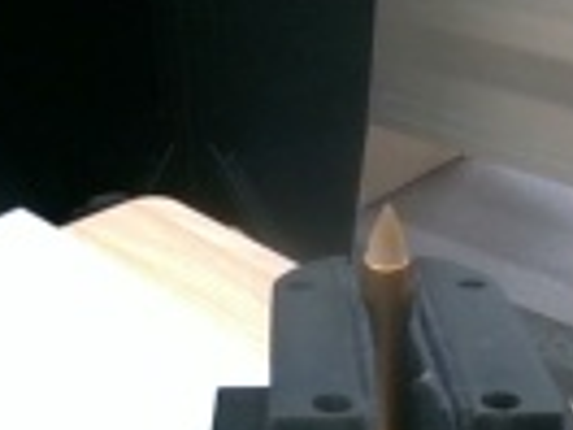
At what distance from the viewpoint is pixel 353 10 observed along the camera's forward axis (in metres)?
1.298

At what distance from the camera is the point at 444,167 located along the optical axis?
86.82 inches

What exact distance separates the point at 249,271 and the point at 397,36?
1209mm

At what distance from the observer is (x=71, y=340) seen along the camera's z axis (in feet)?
1.564

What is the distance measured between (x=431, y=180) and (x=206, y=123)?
0.759m

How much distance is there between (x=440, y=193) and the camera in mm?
2094

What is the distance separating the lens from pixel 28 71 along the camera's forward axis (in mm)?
1376

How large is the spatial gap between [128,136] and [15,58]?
0.825 feet

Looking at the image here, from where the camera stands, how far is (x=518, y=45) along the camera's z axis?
154.9cm

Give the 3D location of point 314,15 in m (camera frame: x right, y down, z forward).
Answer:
(0.040, -0.277, 1.339)

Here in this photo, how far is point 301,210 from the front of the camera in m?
1.495

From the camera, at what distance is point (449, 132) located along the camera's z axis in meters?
1.708

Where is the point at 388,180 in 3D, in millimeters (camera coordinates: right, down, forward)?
(222, -73, 2058)

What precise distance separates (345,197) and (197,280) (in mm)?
886

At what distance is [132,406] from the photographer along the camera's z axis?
429mm

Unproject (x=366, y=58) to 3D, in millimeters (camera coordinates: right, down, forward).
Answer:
(113, -216, 1333)
